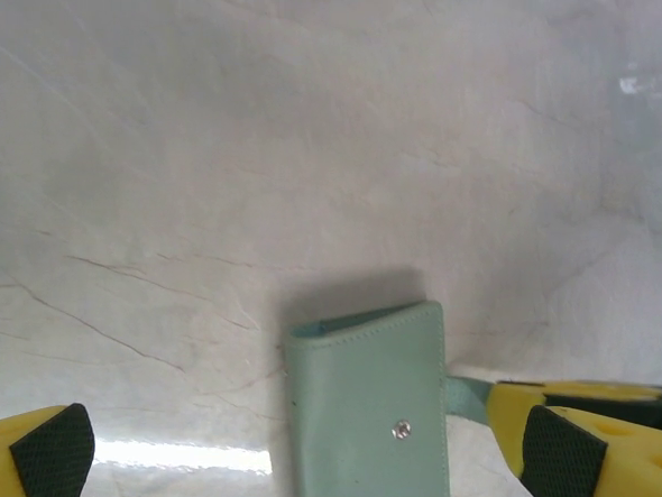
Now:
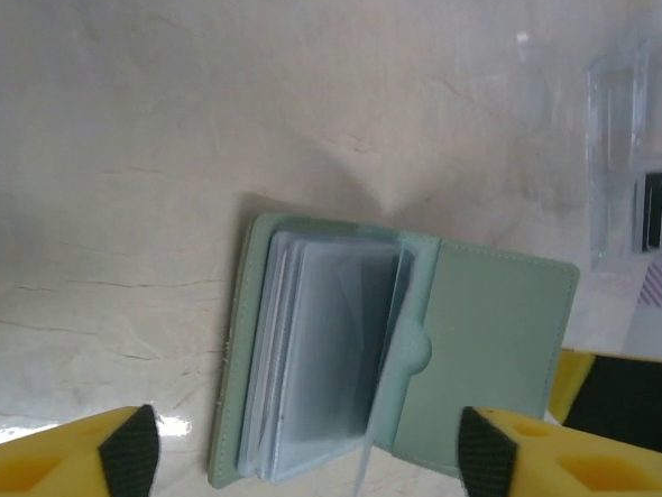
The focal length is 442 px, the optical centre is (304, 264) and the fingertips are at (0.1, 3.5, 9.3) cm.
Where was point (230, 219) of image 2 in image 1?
[320, 215]
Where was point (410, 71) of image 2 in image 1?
[487, 93]
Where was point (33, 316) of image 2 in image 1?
[166, 279]
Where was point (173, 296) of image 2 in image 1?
[272, 278]
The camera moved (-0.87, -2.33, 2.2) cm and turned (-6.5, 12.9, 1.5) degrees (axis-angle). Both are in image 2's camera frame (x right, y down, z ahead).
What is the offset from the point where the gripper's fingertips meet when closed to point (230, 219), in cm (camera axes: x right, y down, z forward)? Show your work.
In image 1: (320, 215)
Lens distortion: small
Corrected for the turn = (320, 215) rotated by (6.5, -12.9, -1.5) degrees = (217, 163)
Shift in y = 163 − 219 = -56 px
Pixels from centre = 163 − 264 = -101 px
Depth = (focal length × move down − pixels from centre × move ahead) / shift = (442 × (-2.33) − (-101) × 2.2) / (-56) = (-1029.86 − (-222.2)) / (-56) = -807.66 / (-56) = 14.4 cm
Right of the camera = (x − centre x) × depth / focal length = (230 − 304) × 14.4 / 442 = -2.4 cm
Down from the camera = (y − centre y) × depth / focal length = (219 − 264) × 14.4 / 442 = -1.5 cm
Offset = (right, down, depth) − fingertips = (-2.4, -1.5, 14.4) − (0.1, 3.5, 9.3) = (-2.5, -5.0, 5.1) cm
Between the fingers? no
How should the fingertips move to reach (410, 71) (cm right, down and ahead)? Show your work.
In image 1: (487, 93)
Lens distortion: small
Corrected for the turn = (487, 93) rotated by (6.5, -12.9, -1.5) degrees = (380, 42)
Shift in x = 380 − 410 = -30 px
Pixels from centre = 380 − 304 = 76 px
Depth = (focal length × move right − pixels from centre × move ahead) / shift = (442 × (-0.87) − 76 × 2.2) / (-30) = (-384.54 − 167.2) / (-30) = -551.74 / (-30) = 18.4 cm
Right of the camera = (x − centre x) × depth / focal length = (410 − 304) × 18.4 / 442 = 4.4 cm
Down from the camera = (y − centre y) × depth / focal length = (71 − 264) × 18.4 / 442 = -8.0 cm
Offset = (right, down, depth) − fingertips = (4.4, -8.0, 18.4) − (0.1, 3.5, 9.3) = (4.3, -11.5, 9.1) cm
Between the fingers? no
